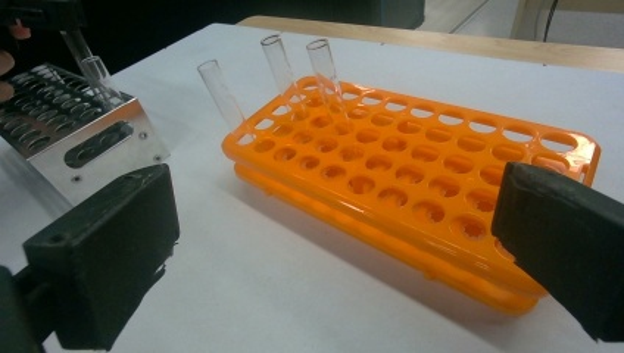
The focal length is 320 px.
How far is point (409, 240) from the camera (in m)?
0.180
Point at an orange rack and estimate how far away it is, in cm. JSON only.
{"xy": [395, 177], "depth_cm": 20.5}
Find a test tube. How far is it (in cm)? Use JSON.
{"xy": [209, 69], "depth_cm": 22.2}
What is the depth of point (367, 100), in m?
0.282
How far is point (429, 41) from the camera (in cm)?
48.0
